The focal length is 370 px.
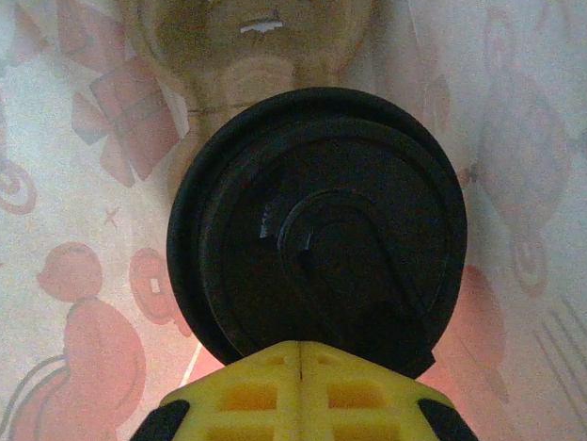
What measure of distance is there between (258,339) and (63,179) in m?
0.087

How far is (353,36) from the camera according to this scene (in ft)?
0.510

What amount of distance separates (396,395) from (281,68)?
0.451 feet

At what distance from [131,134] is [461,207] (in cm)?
13.6

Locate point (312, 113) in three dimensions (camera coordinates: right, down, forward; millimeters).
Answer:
(5, -28, 96)

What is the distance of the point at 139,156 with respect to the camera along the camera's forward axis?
0.541 ft

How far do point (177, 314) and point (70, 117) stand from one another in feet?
0.309

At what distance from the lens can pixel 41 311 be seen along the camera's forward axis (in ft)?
0.350

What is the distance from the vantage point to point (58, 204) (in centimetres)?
12.0

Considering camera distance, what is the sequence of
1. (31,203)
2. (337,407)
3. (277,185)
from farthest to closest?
(31,203) > (277,185) > (337,407)

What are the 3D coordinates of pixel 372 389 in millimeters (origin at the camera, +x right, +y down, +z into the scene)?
(15, 32, 70)

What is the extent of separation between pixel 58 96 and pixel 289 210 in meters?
0.096

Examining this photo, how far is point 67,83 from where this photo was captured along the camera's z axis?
5.12 inches

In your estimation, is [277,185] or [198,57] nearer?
[277,185]

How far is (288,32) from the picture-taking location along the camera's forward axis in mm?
163

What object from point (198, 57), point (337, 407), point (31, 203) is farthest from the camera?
point (198, 57)

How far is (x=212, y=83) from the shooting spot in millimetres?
163

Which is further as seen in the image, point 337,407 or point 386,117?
point 386,117

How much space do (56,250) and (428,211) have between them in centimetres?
11.4

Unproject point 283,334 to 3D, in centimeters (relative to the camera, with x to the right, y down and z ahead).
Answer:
(-0.3, 3.0, 9.6)

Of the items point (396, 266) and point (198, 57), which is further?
point (198, 57)

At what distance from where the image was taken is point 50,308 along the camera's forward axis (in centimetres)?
11.0

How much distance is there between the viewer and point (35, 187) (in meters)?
0.113
